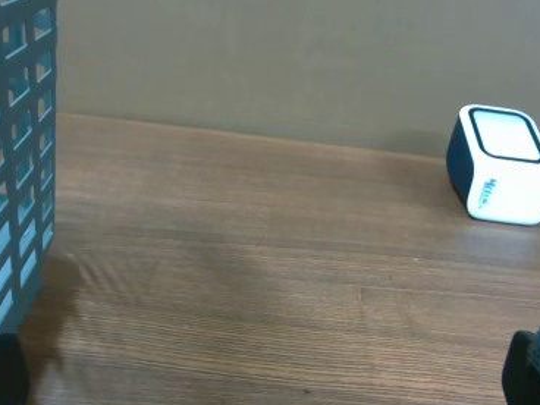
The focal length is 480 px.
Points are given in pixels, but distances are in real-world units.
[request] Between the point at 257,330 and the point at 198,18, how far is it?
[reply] roughly 0.398 metres
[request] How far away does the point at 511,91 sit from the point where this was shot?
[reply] roughly 0.601 metres
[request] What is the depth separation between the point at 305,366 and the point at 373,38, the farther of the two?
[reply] roughly 0.259 metres
